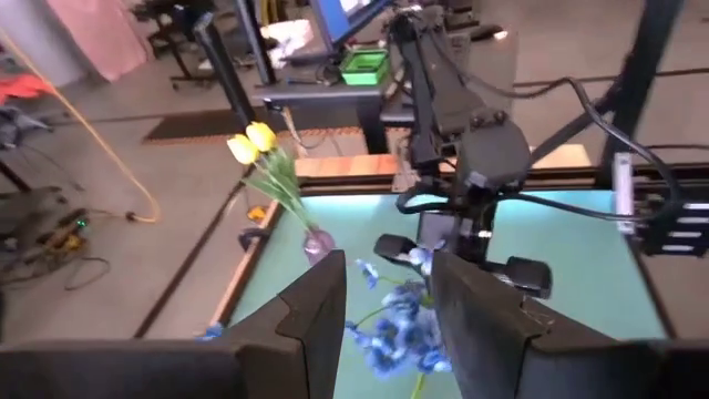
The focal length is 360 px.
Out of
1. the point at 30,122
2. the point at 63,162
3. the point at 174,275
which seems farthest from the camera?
the point at 30,122

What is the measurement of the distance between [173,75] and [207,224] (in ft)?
10.949

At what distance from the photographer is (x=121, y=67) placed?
510.6 cm

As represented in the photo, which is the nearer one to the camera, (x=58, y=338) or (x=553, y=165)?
(x=553, y=165)

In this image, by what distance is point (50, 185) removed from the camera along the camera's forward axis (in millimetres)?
3069

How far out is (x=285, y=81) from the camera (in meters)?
1.173

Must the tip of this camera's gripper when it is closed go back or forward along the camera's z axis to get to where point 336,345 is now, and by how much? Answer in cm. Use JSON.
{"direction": "back", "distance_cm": 2.4}

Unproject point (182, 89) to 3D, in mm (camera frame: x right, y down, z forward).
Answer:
(-2115, -1371, 4299)

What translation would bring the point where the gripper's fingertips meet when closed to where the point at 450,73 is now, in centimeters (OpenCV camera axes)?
(10.8, -18.3, 34.5)

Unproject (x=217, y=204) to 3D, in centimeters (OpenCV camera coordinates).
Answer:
(-97.6, 1.1, 249.8)

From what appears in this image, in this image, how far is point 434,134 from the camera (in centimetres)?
42.5

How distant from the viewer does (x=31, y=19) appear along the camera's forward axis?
4448mm

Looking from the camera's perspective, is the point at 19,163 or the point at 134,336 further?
the point at 19,163

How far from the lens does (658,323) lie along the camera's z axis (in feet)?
1.765

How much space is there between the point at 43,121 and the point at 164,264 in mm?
3851

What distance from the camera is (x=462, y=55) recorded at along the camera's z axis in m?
1.201

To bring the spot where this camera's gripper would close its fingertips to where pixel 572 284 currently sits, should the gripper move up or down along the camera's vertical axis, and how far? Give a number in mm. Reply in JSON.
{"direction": "down", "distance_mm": 121}

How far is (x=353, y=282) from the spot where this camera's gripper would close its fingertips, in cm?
61.7

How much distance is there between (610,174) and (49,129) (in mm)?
5515

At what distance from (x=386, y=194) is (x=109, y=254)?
2286mm

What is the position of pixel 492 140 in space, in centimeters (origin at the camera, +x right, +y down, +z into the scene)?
(12.4, -5.8, 33.0)

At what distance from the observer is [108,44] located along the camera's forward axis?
4901mm

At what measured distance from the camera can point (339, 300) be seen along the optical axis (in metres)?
0.086

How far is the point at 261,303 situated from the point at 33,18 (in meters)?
5.922

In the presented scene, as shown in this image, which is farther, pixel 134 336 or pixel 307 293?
pixel 134 336

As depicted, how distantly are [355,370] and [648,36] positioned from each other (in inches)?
26.99

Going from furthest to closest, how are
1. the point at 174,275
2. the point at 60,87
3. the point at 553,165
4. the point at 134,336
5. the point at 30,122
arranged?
1. the point at 60,87
2. the point at 30,122
3. the point at 174,275
4. the point at 134,336
5. the point at 553,165
